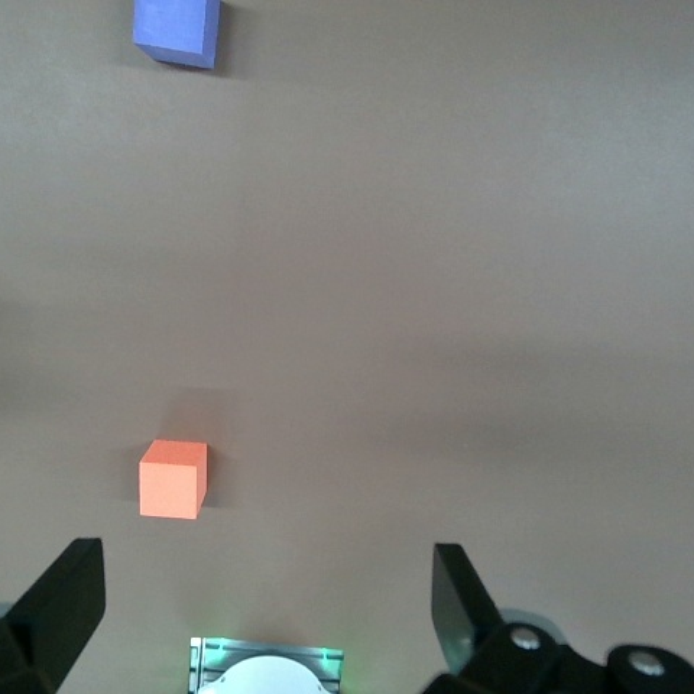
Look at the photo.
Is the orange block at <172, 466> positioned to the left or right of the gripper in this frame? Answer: left
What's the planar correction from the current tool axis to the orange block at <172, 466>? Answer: 12.9 centimeters left, then 11.1 centimeters down
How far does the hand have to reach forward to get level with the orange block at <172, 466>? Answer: 41.2 centimeters
